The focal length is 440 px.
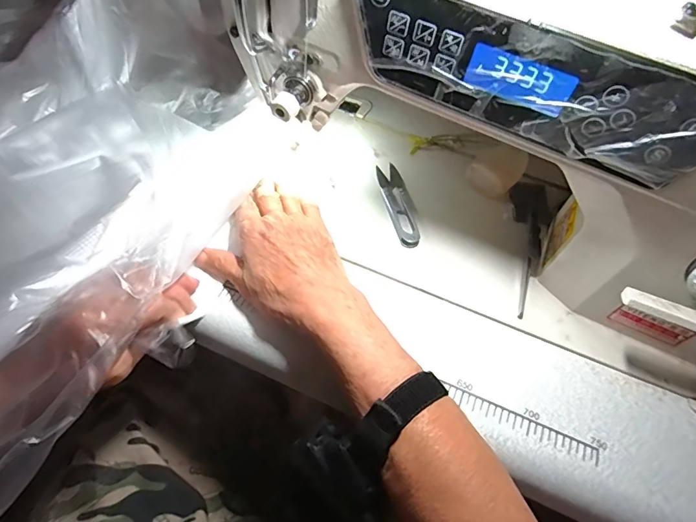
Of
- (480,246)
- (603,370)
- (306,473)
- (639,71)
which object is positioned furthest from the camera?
(306,473)

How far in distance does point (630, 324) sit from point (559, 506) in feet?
0.486

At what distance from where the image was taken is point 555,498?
0.303 meters

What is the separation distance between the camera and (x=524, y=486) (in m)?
0.305

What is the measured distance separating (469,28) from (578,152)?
0.093 meters

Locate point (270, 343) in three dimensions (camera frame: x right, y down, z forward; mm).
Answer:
(-59, 62, 334)

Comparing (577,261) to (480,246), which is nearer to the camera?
(577,261)

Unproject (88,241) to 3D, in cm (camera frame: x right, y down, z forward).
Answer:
(-16.9, -1.2, 28.8)

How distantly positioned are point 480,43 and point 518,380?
0.233 m

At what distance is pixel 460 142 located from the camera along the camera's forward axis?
46.3cm

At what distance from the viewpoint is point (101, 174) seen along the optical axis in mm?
318

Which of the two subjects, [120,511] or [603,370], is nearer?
[603,370]

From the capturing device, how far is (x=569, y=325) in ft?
1.185

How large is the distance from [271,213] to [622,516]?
1.076 ft

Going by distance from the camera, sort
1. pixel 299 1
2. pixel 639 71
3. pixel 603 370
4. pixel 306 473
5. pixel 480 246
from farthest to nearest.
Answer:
pixel 306 473, pixel 480 246, pixel 603 370, pixel 299 1, pixel 639 71

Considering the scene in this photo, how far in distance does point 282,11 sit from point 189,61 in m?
0.215

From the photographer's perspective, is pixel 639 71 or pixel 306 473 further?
pixel 306 473

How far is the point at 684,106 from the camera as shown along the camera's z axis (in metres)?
0.214

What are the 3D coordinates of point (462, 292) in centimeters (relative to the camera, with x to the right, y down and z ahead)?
(9.6, 2.7, 37.1)

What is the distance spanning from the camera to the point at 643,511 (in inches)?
11.58

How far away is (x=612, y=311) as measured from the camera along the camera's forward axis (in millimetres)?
345

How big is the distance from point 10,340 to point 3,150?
0.517ft

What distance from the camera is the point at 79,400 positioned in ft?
0.843
